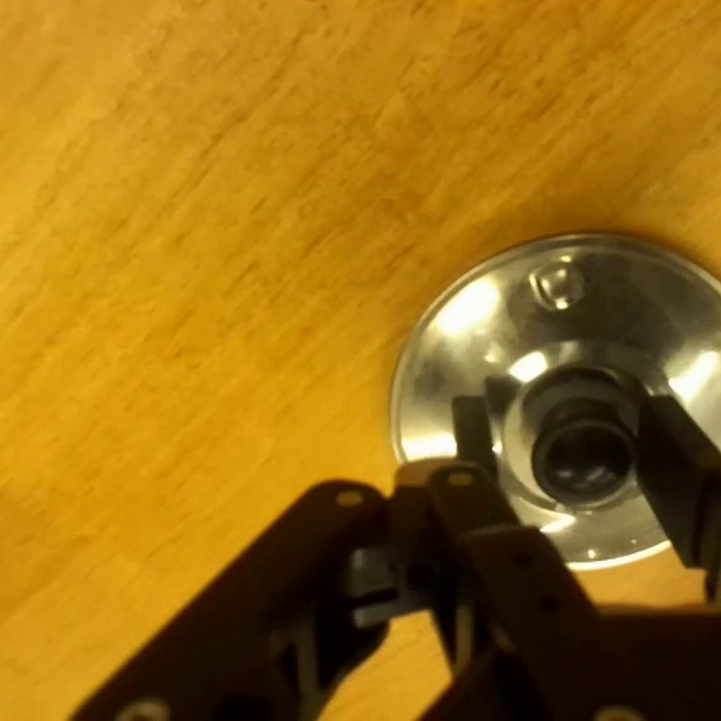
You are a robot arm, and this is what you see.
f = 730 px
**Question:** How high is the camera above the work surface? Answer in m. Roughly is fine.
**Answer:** The camera is at 0.17 m.

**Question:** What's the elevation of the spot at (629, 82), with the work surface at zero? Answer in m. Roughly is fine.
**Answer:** It's 0.00 m up.

